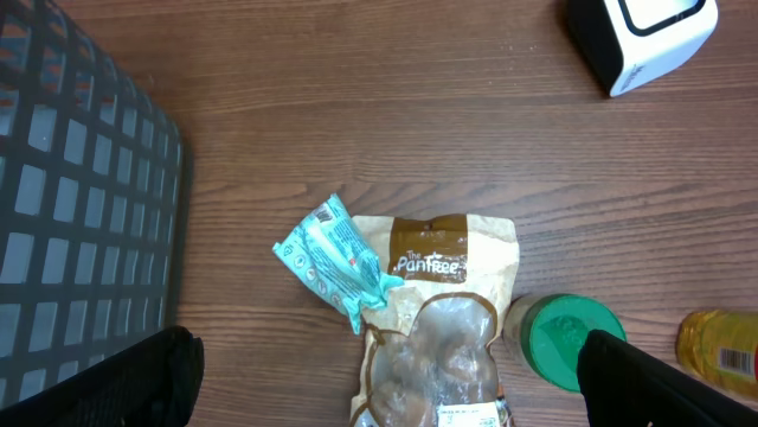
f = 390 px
| the ribbed green lid @ column 564, row 316 forward offset from the fingertips along the tool axis | 5.4 in |
| claw alignment to the snack pouch @ column 430, row 383 | right by 1.6 in / down by 7.3 in |
| the snack pouch @ column 430, row 383 forward separation from the jaw tips along the tool axis | 5.8 in |
| lateral gap from the fingertips to the mint-green packet @ column 325, row 253 | left by 1.9 in |
| lateral correction for the ribbed green lid @ column 564, row 316 | right by 5.1 in |
| viewer distance to the mint-green packet @ column 325, row 253 | 13.2 in |
